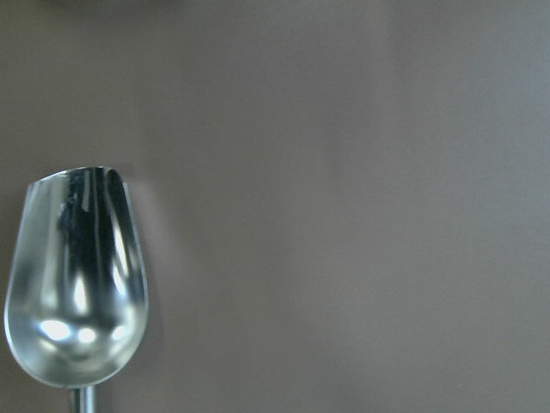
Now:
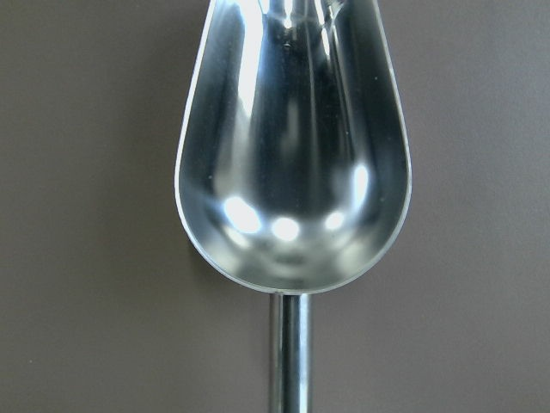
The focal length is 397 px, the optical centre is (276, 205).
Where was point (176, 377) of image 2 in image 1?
out of view
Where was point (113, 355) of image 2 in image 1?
out of view
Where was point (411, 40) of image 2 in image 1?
[157, 210]
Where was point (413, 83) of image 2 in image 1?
[161, 237]
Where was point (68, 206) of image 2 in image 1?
out of view
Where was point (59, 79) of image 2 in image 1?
out of view
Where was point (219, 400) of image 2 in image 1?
out of view
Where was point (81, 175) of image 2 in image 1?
out of view
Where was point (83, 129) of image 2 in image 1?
out of view
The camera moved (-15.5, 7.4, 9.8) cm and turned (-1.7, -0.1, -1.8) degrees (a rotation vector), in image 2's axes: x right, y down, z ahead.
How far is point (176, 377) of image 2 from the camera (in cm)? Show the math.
In image 1: out of view, so can't triangulate
Depth ≈ 22.0 cm
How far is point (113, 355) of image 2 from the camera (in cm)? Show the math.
In image 1: out of view, so can't triangulate
Depth ≈ 22.0 cm
